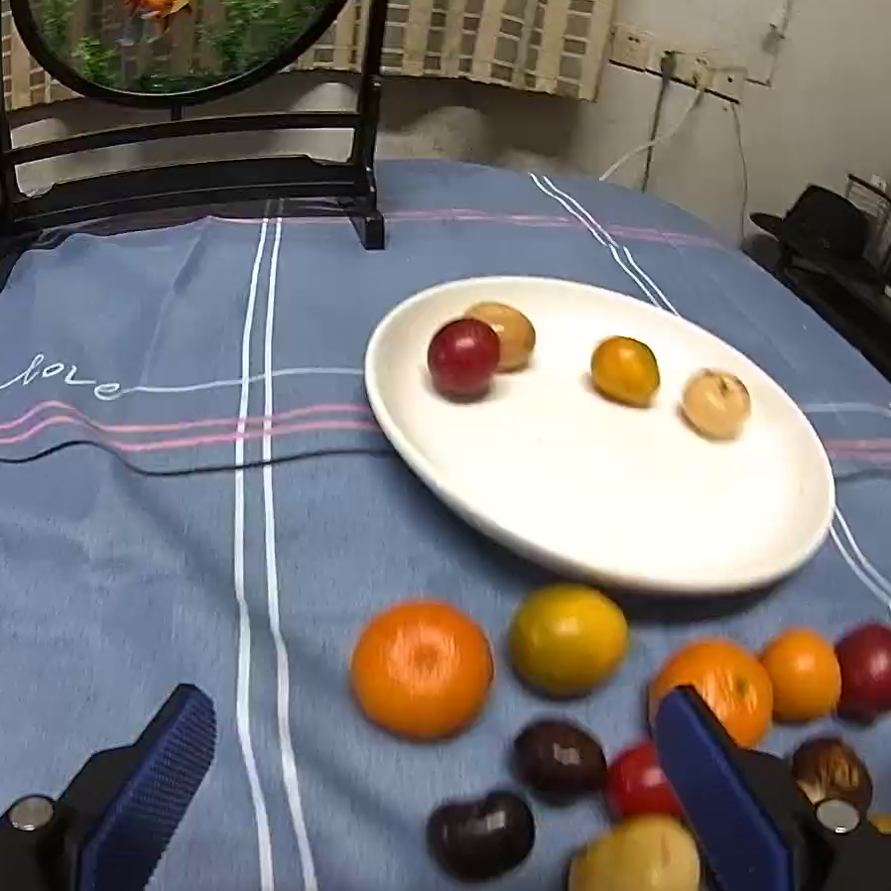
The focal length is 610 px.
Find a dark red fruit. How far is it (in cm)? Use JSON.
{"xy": [462, 355], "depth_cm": 29.6}
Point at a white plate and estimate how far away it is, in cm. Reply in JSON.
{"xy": [600, 489], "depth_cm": 28.5}
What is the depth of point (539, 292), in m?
0.378
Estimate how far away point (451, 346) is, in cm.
29.7
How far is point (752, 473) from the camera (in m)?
0.311
